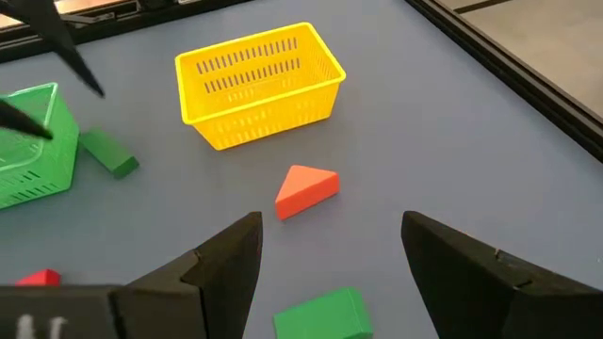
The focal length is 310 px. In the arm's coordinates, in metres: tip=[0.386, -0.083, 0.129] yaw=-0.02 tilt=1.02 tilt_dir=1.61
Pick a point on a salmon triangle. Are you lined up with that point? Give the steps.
Salmon triangle: at (306, 189)
Going straight down, the gripper lands at: (336, 308)
Gap right in the picture ≈ -0.018 m
Gap up in the picture ≈ 0.088 m
Picture right, in the arm's axes = (cos(yaw), sin(yaw)) = (cos(-0.02), sin(-0.02)) = (1.000, -0.020)
Picture up, in the arm's axes = (-sin(yaw), cos(yaw)) = (0.020, 1.000)
Move = gap right · picture right + gap up · picture up = -0.018 · (1.000, -0.020) + 0.088 · (0.020, 1.000) = (-0.016, 0.088) m
New position = tip + move = (0.386, -0.083) + (-0.016, 0.088) = (0.370, 0.005) m
Length of the move = √((-0.016)² + 0.088²) = 0.089 m
Lined up (within 0.02 m)? 0.089 ≥ 0.02, so no
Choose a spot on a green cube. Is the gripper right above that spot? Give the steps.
Green cube: at (322, 314)
Going straight down, the gripper lands at: (336, 308)
Gap right in the picture ≈ -0.010 m
Gap up in the picture ≈ -0.002 m
Picture right, in the arm's axes = (cos(yaw), sin(yaw)) = (cos(-0.02), sin(-0.02)) = (1.000, -0.020)
Picture up, in the arm's axes = (-sin(yaw), cos(yaw)) = (0.020, 1.000)
Move = gap right · picture right + gap up · picture up = -0.010 · (1.000, -0.020) + (-0.002) · (0.020, 1.000) = (-0.010, -0.002) m
New position = tip + move = (0.386, -0.083) + (-0.010, -0.002) = (0.376, -0.085) m
Length of the move = √((-0.010)² + (-0.002)²) = 0.010 m
Lined up (within 0.02 m)? 0.010 < 0.02, so yes
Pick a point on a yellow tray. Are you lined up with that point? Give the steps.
Yellow tray: at (259, 85)
Going straight down, the gripper lands at: (336, 308)
Gap right in the picture ≈ -0.074 m
Gap up in the picture ≈ 0.251 m
Picture right, in the arm's axes = (cos(yaw), sin(yaw)) = (cos(-0.02), sin(-0.02)) = (1.000, -0.020)
Picture up, in the arm's axes = (-sin(yaw), cos(yaw)) = (0.020, 1.000)
Move = gap right · picture right + gap up · picture up = -0.074 · (1.000, -0.020) + 0.251 · (0.020, 1.000) = (-0.069, 0.252) m
New position = tip + move = (0.386, -0.083) + (-0.069, 0.252) = (0.317, 0.169) m
Length of the move = √((-0.069)² + 0.252²) = 0.261 m
Lined up (within 0.02 m)? 0.261 ≥ 0.02, so no
